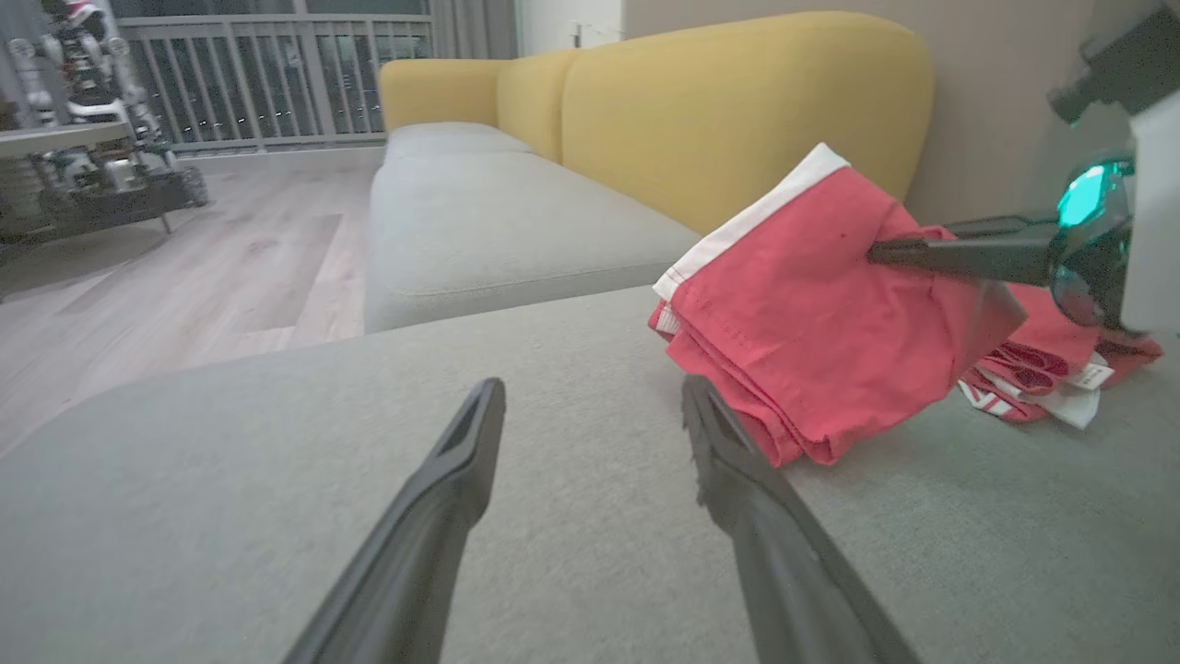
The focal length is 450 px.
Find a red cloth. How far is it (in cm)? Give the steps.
Pixel: (833, 339)
Endpoints: (736, 216), (920, 410)
Size in the image = √((920 − 736)² + (410 − 216)²) = 267 px
Real size ≈ 14.8 cm
Distance from the camera = focal length × real size / size in the image = 450 × 14.8 / 267 = 24.9 cm
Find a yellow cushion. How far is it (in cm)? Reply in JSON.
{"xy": [698, 107], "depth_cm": 82.3}
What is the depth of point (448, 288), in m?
0.594
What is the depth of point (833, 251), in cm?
24.8
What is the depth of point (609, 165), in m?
1.229
